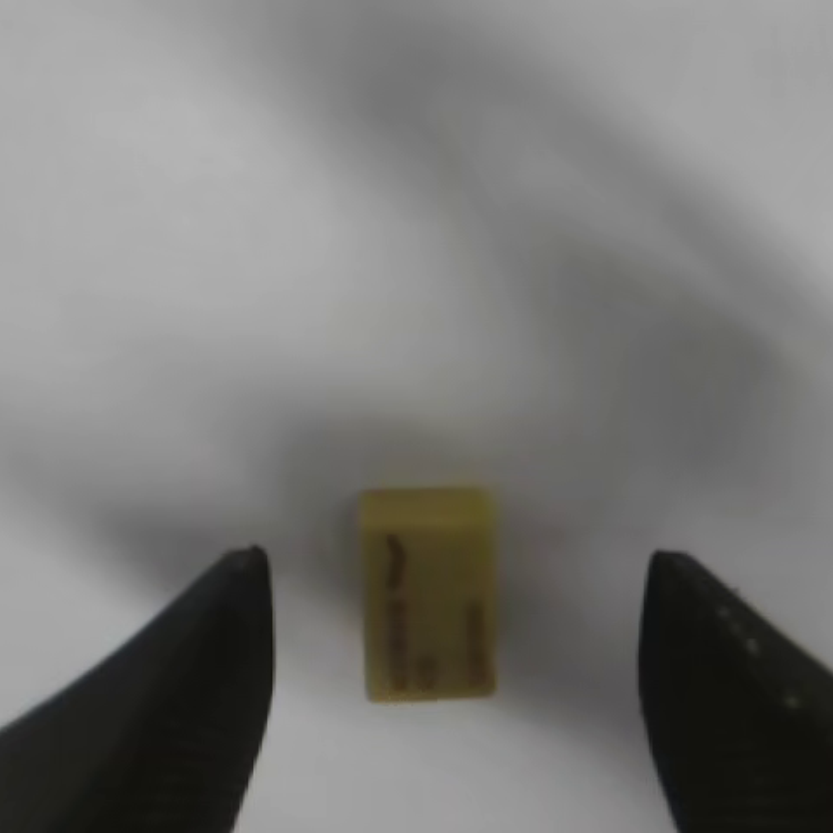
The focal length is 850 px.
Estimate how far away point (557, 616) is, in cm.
15.1
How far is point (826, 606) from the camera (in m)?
0.153
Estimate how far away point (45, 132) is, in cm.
12.3
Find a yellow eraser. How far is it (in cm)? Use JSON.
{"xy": [427, 538], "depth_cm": 13.1}
